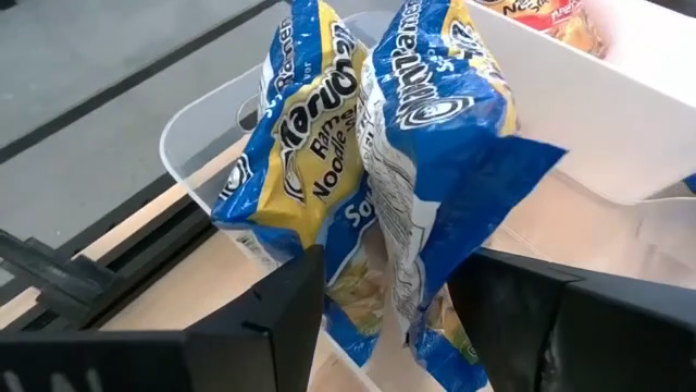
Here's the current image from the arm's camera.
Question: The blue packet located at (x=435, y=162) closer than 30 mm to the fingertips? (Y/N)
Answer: N

